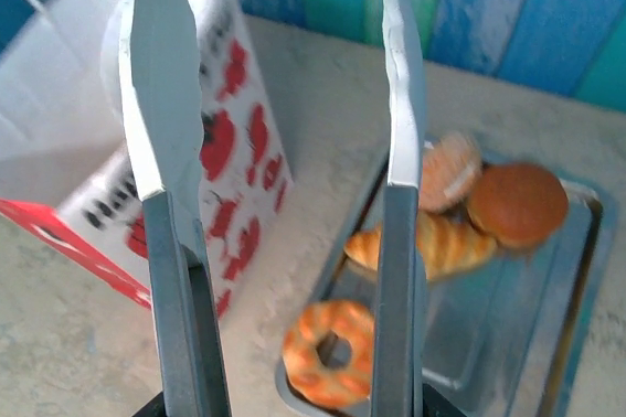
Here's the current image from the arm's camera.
Input: After a vertical flip of this frame, where would the round bun near x=517, y=203 appear: right or left?
Output: Right
Input: From the camera's view, to sweep the round bun near x=517, y=203 away from the gripper, do you sweep to the left?
Output: No
